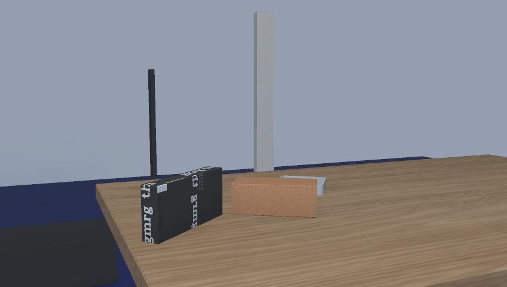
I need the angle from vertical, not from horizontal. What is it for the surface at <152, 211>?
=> 0°
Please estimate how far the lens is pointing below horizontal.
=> 7°
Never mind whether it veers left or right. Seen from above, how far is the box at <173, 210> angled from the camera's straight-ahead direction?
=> 27°
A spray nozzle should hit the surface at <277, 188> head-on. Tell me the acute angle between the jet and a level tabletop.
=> 1°
